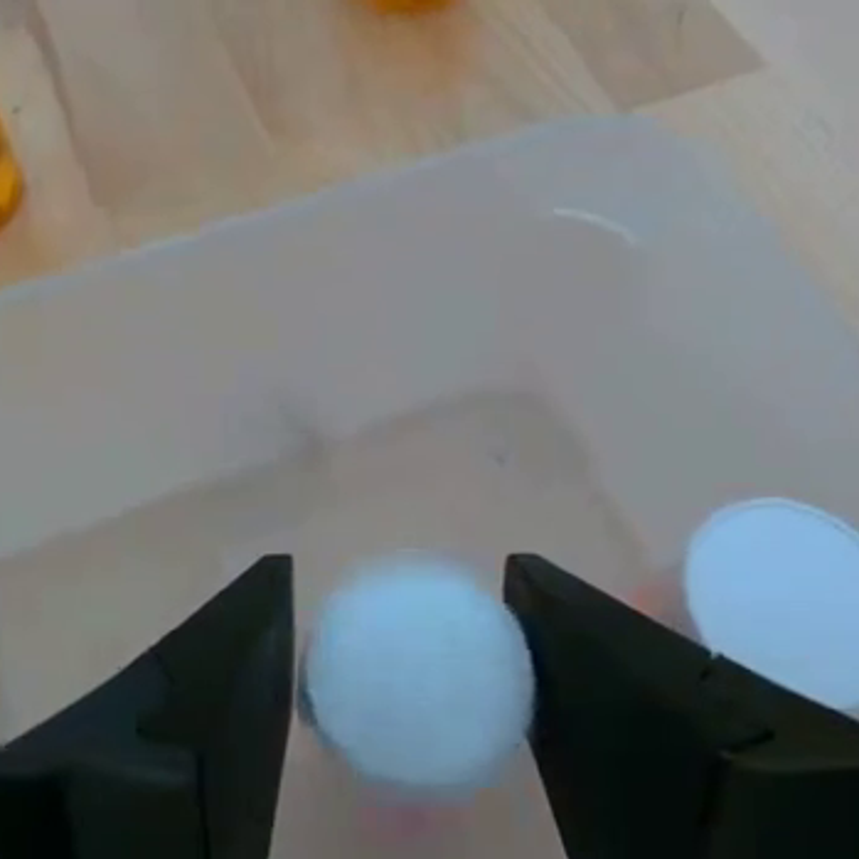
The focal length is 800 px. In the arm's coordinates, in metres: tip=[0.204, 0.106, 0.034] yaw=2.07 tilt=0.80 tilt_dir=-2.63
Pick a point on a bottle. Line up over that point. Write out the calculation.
Bottle: pixel (417, 670)
Going straight down, the gripper lands at: (398, 584)
Error right in the picture ≈ 0.000 m
Error up in the picture ≈ -0.014 m
Picture right, in the arm's axes = (cos(yaw), sin(yaw)) = (cos(2.07), sin(2.07)) = (-0.479, 0.878)
Picture up, in the arm's axes = (-sin(yaw), cos(yaw)) = (-0.878, -0.479)
Move = error right × picture right + error up × picture up = 0.000 × (-0.479, 0.878) + (-0.014) × (-0.878, -0.479) = (0.012, 0.007) m
Target = tip + move = (0.204, 0.106) + (0.012, 0.007) = (0.216, 0.113) m
Length of the move = √(0.012² + 0.007²) = 0.014 m
Lined up to begin with (within 0.02 m)? 0.014 < 0.02, so yes
